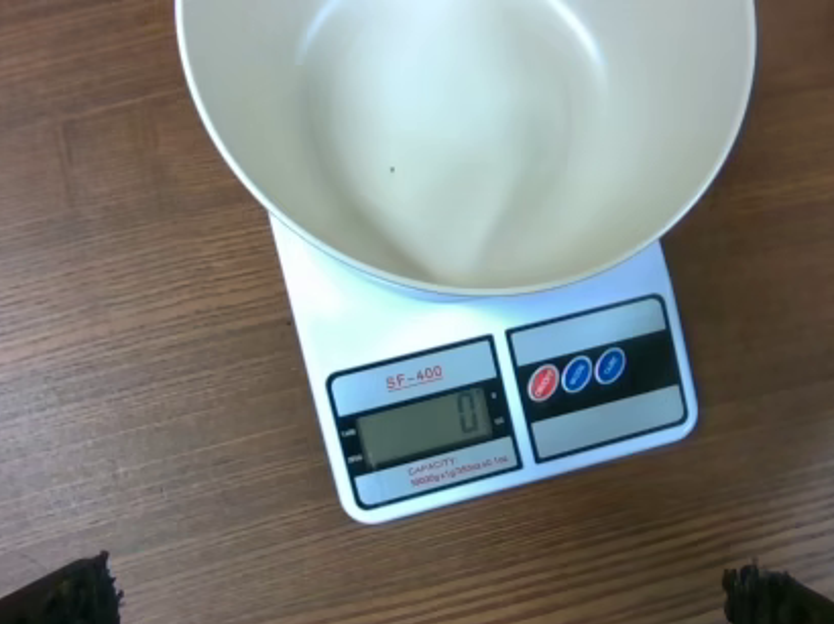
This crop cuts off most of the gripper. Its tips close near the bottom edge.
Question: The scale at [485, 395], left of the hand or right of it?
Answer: The answer is right.

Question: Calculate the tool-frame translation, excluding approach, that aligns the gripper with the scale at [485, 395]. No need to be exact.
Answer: Go 0.02 metres right and 0.05 metres down.

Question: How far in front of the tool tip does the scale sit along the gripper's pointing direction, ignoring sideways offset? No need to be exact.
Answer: It's 0.16 metres.

